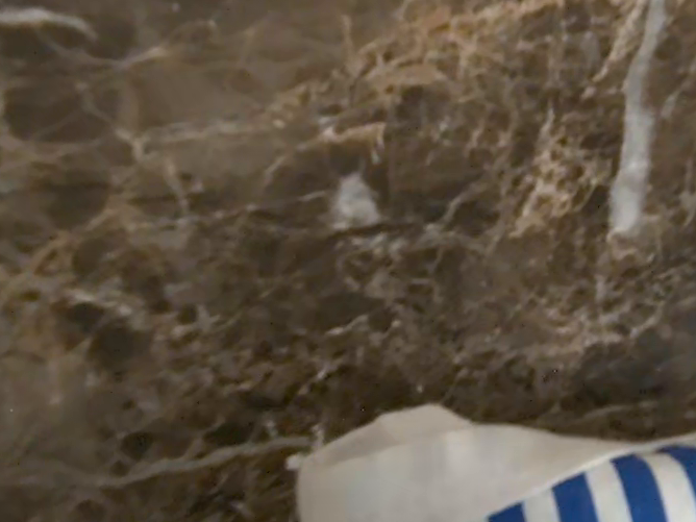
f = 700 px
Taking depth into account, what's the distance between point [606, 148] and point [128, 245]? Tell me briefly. Close to 7.7 centimeters.
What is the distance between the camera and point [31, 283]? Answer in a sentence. It's about 11.3 centimeters away.
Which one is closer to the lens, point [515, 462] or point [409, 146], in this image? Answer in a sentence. That's point [515, 462].
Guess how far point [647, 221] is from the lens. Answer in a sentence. Point [647, 221] sits about 11.2 centimeters away.
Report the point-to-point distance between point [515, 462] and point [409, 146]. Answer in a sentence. It's about 5.0 centimeters.
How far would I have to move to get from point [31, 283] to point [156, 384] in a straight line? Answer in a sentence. I get 2.2 centimeters.
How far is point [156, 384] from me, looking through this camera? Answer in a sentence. Its depth is about 11.1 centimeters.
